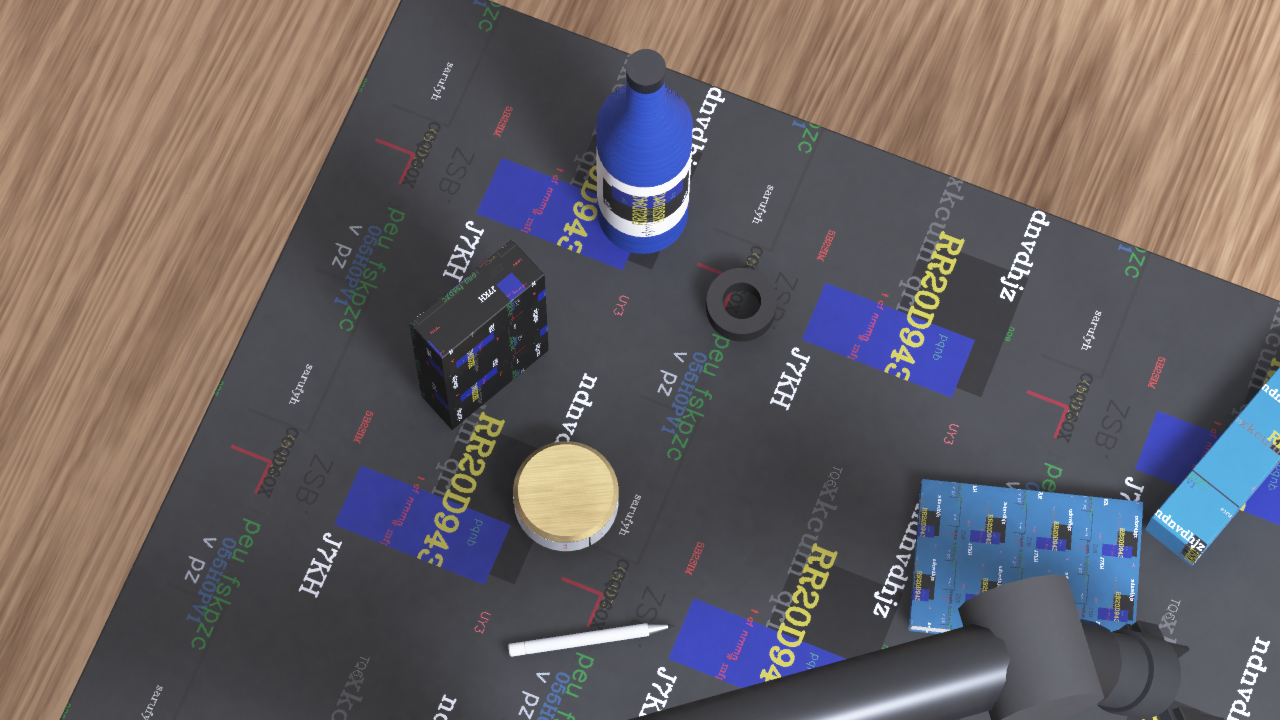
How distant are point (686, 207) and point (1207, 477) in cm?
47.7

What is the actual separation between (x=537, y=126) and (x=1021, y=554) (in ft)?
1.792

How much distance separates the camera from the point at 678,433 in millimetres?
2830

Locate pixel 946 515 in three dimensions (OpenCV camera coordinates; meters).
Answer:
(0.247, 0.126, 2.790)

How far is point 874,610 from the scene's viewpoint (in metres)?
2.784

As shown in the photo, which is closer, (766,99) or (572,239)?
(572,239)

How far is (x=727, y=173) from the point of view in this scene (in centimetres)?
290.4

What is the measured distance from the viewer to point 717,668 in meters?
2.767

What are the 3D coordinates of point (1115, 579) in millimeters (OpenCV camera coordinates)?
(382, 176, 2774)

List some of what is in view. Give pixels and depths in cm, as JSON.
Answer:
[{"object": "pen", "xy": [585, 638], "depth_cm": 276.4}]

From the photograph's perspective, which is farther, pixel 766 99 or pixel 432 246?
pixel 766 99

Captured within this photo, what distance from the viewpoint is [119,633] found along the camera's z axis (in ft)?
9.097

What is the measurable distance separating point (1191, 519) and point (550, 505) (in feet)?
1.687

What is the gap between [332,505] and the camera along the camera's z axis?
280.8 cm

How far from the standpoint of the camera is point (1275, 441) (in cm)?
279.2

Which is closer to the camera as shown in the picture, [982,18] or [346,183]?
[346,183]

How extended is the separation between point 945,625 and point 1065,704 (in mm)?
282

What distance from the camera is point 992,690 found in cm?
247.7
